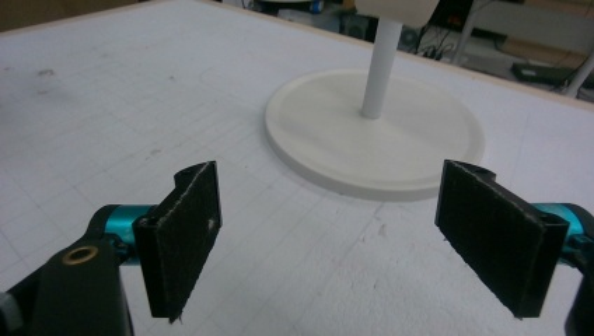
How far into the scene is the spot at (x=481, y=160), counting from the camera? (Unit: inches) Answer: 10.4 in
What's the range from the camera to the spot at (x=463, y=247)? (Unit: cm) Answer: 8.8 cm
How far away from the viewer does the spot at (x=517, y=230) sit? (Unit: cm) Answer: 6.9 cm
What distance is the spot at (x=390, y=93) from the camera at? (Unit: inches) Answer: 12.9 in
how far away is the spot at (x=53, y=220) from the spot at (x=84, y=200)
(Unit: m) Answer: 0.022 m
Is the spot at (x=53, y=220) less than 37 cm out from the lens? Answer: Yep
